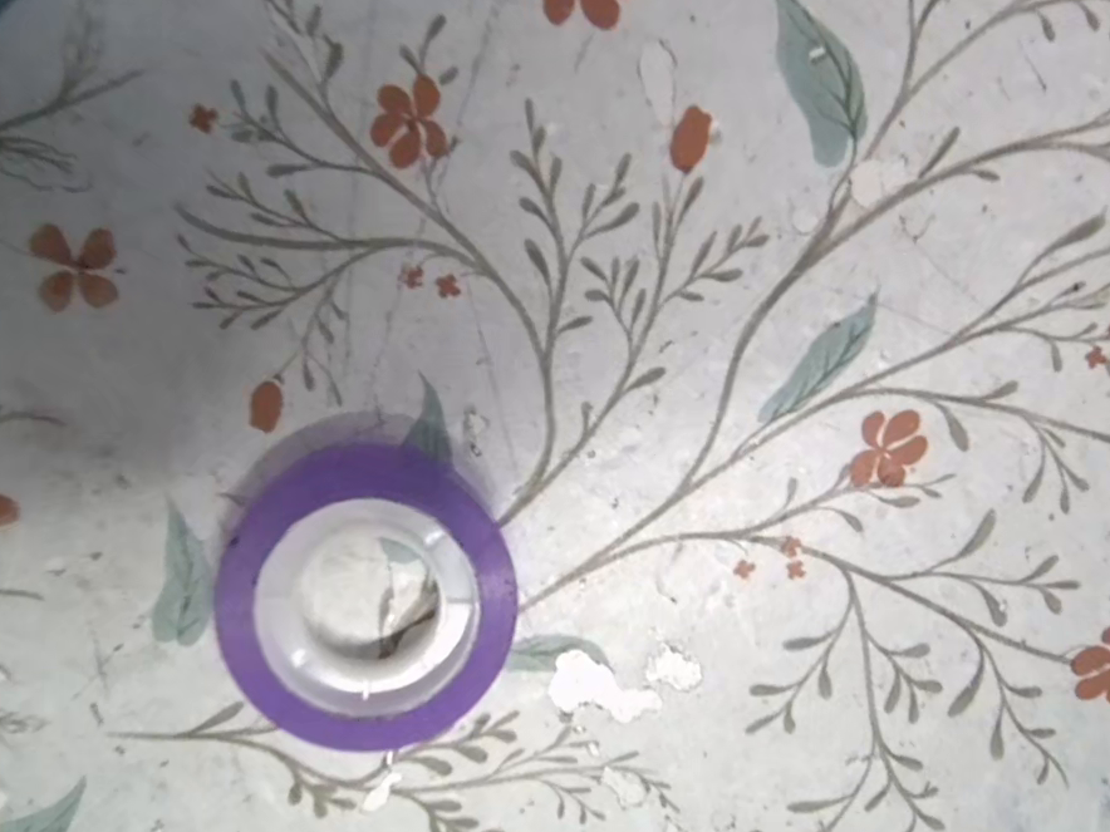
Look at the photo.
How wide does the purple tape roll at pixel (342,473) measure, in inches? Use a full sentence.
The purple tape roll at pixel (342,473) measures 2.1 inches across.
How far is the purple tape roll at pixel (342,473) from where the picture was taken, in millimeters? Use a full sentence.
From where the picture was taken, the purple tape roll at pixel (342,473) is about 147 millimeters away.
